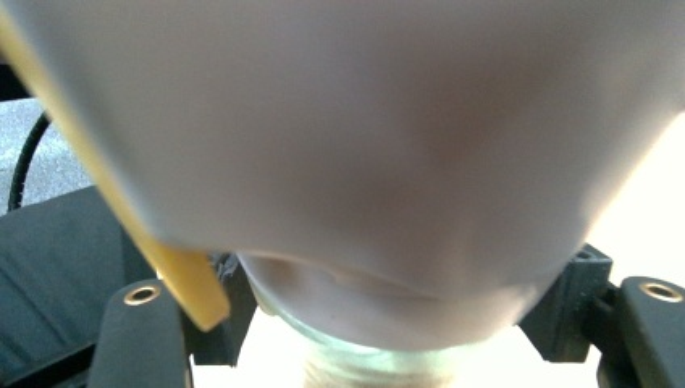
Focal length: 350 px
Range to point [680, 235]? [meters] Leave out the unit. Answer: 0.159
